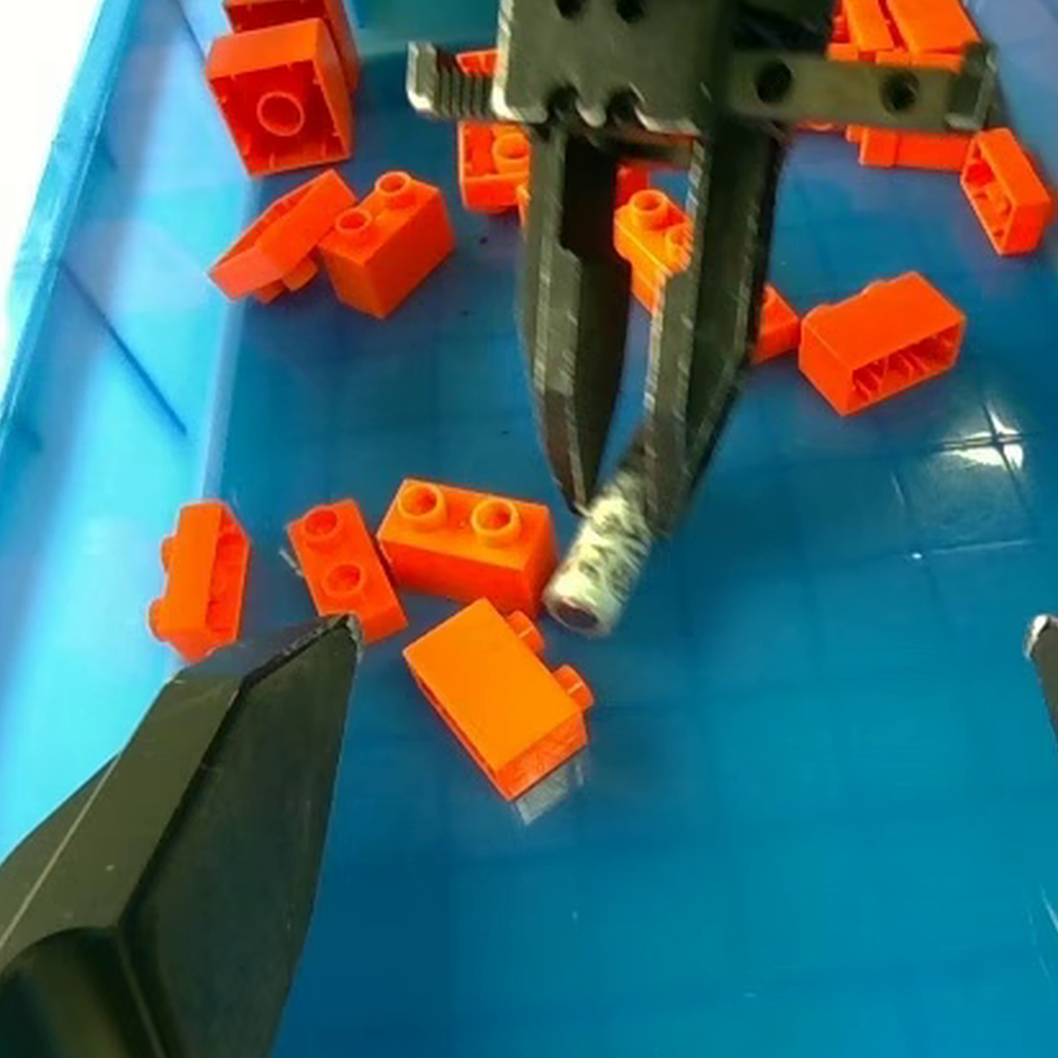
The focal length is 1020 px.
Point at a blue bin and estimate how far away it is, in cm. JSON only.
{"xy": [807, 923], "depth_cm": 17.2}
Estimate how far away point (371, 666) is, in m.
0.203
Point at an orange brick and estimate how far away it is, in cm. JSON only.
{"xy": [340, 563], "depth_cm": 20.2}
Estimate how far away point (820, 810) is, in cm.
18.2
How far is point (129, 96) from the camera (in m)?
0.228
